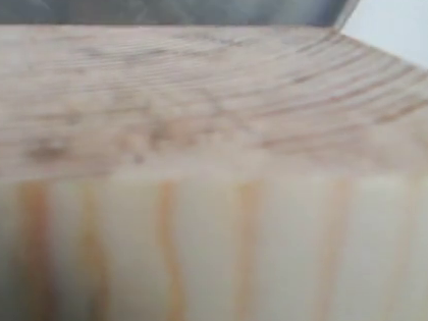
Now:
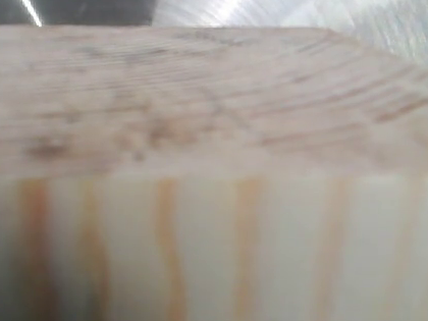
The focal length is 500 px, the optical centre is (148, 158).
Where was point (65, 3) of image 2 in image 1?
out of view
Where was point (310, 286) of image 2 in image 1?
moved
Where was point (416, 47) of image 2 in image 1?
out of view
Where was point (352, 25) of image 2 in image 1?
out of view
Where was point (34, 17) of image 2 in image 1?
out of view
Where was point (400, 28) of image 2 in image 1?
out of view
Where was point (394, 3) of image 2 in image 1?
out of view
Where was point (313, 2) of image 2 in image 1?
out of view
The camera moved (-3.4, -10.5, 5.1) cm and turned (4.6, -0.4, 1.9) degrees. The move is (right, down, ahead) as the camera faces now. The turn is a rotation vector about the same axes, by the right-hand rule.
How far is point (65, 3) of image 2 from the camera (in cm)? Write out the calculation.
Same point in image 1: out of view, so can't triangulate
Depth ≈ 12.9 cm
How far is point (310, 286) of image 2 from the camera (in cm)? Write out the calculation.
Same point in image 1: it moved, so can't triangulate
Depth ≈ 5.3 cm
